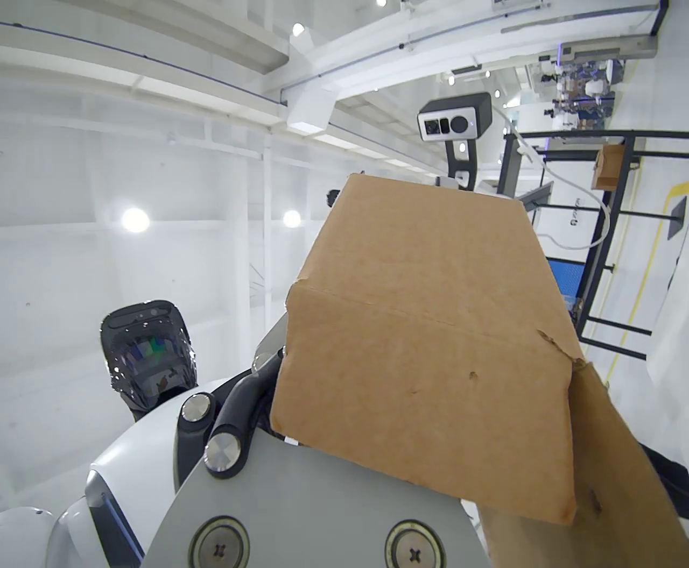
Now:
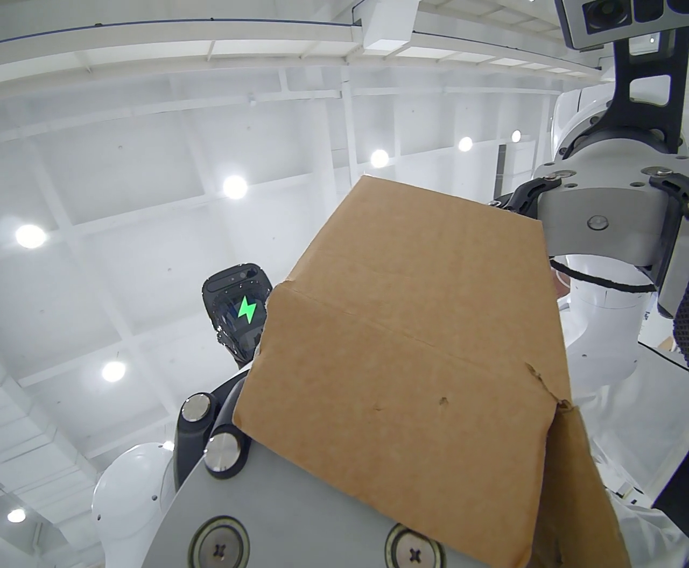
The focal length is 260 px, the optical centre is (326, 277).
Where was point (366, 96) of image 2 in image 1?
[287, 163]
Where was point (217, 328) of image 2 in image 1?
[113, 370]
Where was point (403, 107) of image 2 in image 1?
[318, 179]
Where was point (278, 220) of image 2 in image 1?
[177, 263]
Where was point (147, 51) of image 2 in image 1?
[63, 66]
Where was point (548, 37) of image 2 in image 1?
[427, 150]
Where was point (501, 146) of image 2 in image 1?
hidden
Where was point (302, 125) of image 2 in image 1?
[220, 174]
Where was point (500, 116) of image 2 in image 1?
hidden
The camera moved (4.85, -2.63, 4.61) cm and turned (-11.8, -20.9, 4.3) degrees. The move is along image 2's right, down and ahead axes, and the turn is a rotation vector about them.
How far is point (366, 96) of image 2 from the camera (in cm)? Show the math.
Same point in image 1: (287, 163)
Lens distortion: too large to triangulate
Depth by eye ~ 360.1 cm
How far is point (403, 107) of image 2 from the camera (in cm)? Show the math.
Same point in image 1: (318, 179)
Lens distortion: too large to triangulate
Depth by eye ~ 387.3 cm
